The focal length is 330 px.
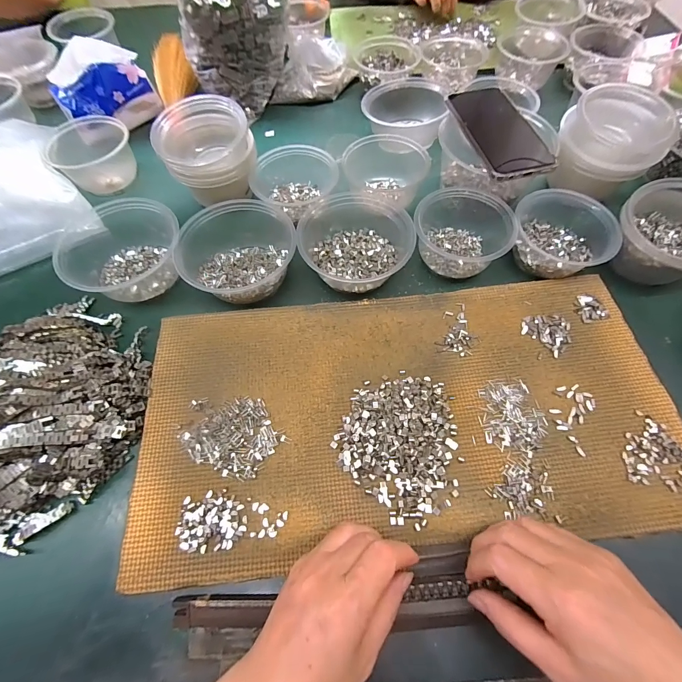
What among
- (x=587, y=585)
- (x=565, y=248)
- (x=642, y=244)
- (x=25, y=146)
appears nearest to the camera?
(x=587, y=585)

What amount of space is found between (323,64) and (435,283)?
0.454 m

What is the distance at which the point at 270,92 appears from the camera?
58.4 centimetres

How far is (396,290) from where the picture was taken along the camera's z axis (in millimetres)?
416

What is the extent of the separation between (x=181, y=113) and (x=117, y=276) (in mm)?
214

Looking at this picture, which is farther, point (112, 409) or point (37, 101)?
point (37, 101)

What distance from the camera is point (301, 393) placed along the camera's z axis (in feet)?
1.140

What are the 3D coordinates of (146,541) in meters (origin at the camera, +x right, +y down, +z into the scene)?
(-0.167, 0.172, 0.285)

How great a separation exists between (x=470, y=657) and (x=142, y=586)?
10.43 inches

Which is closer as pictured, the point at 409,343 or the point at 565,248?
the point at 409,343

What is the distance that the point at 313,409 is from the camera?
33.9cm

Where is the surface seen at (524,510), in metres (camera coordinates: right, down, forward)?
(0.160, 0.148, 0.290)

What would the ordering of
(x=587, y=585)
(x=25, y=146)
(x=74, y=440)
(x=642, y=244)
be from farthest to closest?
(x=25, y=146)
(x=642, y=244)
(x=74, y=440)
(x=587, y=585)

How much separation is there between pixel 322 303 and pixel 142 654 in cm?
34.8

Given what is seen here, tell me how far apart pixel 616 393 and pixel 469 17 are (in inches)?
31.62

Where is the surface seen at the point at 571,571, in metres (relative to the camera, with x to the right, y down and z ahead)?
(0.144, 0.143, 0.207)

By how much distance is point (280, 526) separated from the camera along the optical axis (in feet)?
0.947

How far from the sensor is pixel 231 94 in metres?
0.546

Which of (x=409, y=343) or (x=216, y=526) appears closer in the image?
(x=216, y=526)

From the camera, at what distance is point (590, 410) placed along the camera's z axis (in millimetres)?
331

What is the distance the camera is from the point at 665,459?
0.305 metres

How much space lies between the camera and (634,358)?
0.354 metres

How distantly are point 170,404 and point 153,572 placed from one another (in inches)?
5.73
